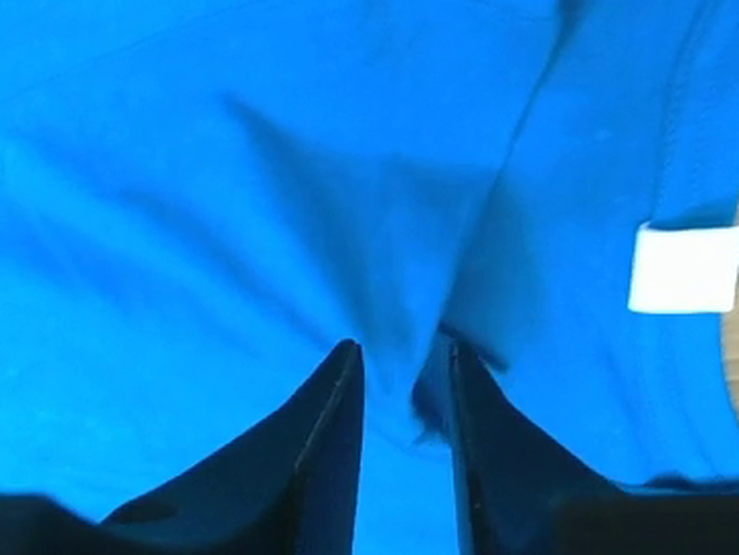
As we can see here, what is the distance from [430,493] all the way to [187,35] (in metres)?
0.17

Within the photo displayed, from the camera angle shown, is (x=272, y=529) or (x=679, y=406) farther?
(x=679, y=406)

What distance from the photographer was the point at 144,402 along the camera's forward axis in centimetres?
28.2

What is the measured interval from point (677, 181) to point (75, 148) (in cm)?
15.0

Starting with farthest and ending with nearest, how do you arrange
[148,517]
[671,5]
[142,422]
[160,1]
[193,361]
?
[142,422] → [193,361] → [160,1] → [671,5] → [148,517]

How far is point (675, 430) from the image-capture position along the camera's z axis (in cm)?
22.6

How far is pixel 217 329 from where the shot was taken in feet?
0.76

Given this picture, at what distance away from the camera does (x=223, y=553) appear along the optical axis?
0.207 ft

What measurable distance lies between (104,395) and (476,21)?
189 millimetres

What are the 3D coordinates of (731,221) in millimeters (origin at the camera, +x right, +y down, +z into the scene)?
(86, -13, 182)

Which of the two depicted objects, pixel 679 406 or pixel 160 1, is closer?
pixel 160 1

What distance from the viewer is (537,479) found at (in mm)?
83

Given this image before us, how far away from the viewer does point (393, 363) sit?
20.5cm

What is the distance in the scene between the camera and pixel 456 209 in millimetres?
198

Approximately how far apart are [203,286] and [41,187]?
0.05m

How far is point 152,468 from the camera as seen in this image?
303mm

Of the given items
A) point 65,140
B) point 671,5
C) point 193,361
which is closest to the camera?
point 671,5

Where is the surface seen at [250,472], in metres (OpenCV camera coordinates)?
(-0.013, 0.021, 0.088)

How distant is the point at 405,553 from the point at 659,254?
0.531 ft

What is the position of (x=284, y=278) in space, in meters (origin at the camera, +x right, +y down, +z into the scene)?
(-0.021, 0.000, 0.204)

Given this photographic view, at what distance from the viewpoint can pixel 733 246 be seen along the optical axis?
0.18 metres

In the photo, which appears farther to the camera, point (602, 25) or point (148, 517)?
point (602, 25)

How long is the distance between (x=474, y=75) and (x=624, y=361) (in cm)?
9.1
